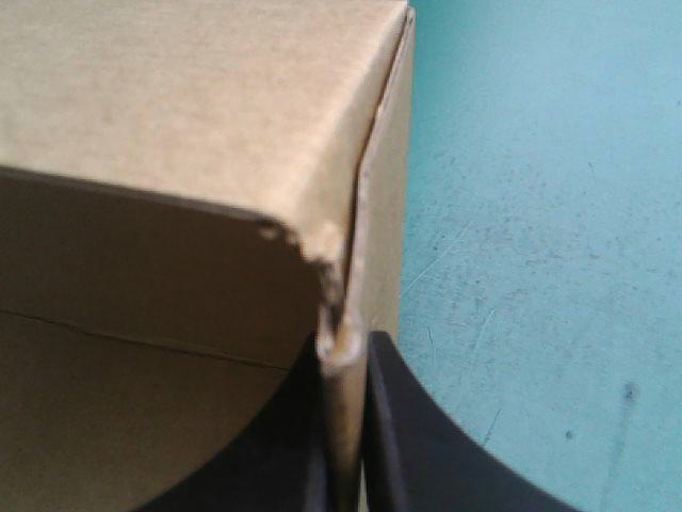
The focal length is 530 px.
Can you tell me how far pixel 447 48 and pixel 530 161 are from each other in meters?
0.13

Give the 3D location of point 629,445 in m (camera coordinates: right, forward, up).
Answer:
(0.132, 0.242, -0.097)

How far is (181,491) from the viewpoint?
0.208ft

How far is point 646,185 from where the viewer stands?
0.33m

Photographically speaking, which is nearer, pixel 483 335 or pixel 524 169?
pixel 483 335

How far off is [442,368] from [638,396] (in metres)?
0.09

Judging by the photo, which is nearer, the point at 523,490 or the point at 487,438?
the point at 523,490

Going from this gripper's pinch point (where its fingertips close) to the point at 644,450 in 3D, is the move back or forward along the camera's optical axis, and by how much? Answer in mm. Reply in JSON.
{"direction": "forward", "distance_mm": 118}

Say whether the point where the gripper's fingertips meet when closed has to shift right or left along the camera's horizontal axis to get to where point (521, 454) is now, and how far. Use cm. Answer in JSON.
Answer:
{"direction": "right", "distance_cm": 8.2}

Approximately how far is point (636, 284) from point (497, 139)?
12.6 centimetres

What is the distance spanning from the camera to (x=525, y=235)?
311 mm

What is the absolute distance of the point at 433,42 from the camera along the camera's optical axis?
0.42 m

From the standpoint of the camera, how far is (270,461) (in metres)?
0.07

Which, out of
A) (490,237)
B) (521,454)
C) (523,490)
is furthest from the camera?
(490,237)

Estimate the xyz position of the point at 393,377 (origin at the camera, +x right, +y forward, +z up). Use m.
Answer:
(0.010, 0.096, -0.027)

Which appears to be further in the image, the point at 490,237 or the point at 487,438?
the point at 490,237

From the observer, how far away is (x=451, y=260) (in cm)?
30.5

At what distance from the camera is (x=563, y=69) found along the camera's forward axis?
390mm

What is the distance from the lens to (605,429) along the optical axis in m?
0.25

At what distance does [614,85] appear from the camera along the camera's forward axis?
1.235ft

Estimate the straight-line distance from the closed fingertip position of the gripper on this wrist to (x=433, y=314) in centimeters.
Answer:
17.1

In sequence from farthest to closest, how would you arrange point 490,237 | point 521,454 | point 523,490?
point 490,237, point 521,454, point 523,490

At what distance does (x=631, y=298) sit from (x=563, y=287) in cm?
3.4

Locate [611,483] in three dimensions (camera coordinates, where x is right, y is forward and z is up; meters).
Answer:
(0.119, 0.233, -0.111)

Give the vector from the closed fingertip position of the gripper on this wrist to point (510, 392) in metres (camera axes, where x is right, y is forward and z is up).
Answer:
(0.082, 0.137, -0.047)

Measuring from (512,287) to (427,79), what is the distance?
0.594ft

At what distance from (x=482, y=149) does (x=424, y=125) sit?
0.144 ft
